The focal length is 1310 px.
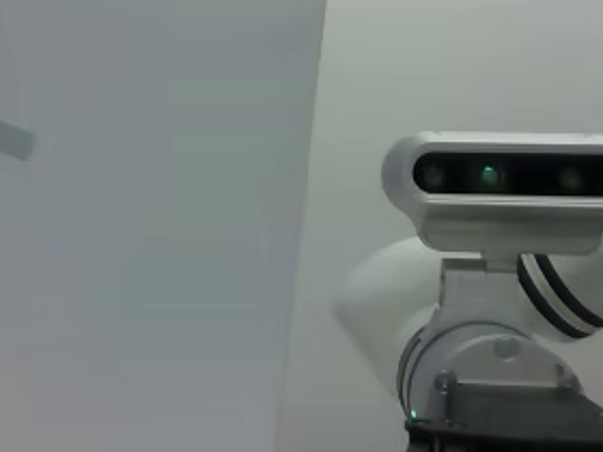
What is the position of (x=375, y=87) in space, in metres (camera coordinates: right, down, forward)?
(0.106, -0.197, 1.875)

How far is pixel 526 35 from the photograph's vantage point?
1.872 m

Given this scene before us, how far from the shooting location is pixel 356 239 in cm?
189.6

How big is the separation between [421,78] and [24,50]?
3.499 ft

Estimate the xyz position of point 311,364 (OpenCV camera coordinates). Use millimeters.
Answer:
(13, 202, 1950)

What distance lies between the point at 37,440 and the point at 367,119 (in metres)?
1.063

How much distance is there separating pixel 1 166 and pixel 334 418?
115.3 centimetres

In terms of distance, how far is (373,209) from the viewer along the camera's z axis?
189.2 cm

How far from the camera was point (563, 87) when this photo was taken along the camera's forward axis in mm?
1879

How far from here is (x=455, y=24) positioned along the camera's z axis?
73.53 inches

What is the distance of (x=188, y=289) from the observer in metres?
0.888

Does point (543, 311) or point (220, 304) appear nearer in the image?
point (543, 311)

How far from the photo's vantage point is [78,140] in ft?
2.878

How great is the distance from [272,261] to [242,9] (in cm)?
17.1

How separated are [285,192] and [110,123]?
12.7cm

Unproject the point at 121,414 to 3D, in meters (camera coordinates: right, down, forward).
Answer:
(-0.122, 0.128, 0.894)

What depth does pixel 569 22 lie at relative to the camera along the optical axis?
187.3cm

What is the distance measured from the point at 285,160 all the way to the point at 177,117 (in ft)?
0.256

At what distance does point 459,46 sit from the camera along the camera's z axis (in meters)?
1.870

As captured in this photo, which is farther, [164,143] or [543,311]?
[164,143]
